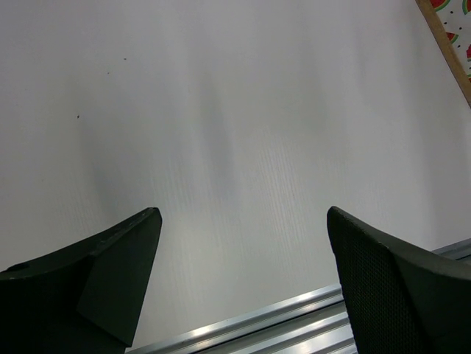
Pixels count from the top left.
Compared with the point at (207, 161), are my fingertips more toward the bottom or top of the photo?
bottom

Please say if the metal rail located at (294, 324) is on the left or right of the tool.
right

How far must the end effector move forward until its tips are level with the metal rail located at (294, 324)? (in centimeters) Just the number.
1.1

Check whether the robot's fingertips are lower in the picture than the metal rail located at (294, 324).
no

